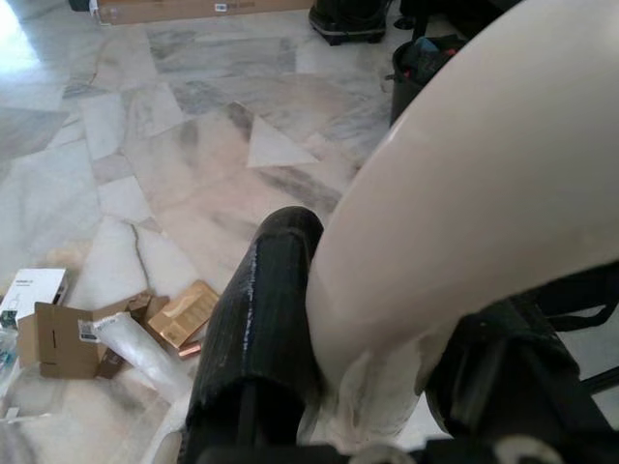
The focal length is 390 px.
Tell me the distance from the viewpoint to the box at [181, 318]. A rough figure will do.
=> Roughly 82 centimetres
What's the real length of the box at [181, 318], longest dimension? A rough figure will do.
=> Roughly 14 centimetres
